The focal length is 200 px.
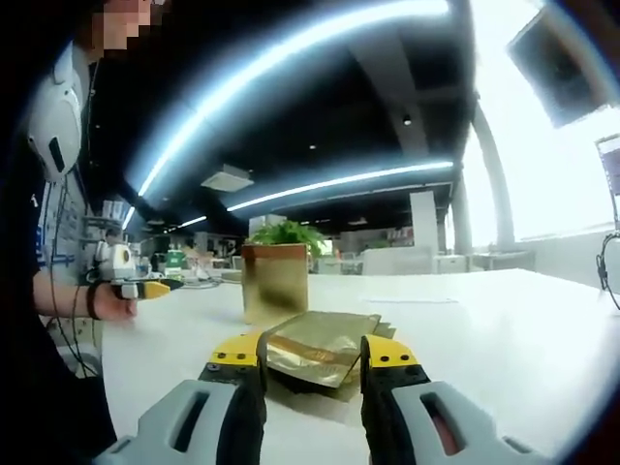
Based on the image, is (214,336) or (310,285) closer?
(214,336)

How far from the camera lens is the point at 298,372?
0.471ft

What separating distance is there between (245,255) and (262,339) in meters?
0.284

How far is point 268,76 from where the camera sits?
5.750ft

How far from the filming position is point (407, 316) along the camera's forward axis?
0.359 metres

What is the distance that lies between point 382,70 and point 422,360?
2602mm

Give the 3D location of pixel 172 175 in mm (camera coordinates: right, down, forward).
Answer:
(-3152, -1338, 3390)

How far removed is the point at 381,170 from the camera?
393.3 cm

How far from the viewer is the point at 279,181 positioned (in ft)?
14.190

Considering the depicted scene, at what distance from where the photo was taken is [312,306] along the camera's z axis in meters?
0.492

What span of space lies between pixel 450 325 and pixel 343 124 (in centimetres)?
306.0

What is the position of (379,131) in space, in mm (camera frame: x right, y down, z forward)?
(922, -1698, 2841)

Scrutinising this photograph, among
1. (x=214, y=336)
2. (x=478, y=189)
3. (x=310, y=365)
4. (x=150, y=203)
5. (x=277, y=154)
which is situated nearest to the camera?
(x=310, y=365)

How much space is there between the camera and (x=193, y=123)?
2180 millimetres

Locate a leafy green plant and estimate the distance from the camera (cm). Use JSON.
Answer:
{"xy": [291, 232], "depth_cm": 96.3}

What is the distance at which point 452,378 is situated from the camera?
0.435 feet

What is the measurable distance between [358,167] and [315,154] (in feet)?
3.183

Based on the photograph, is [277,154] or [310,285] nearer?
[310,285]
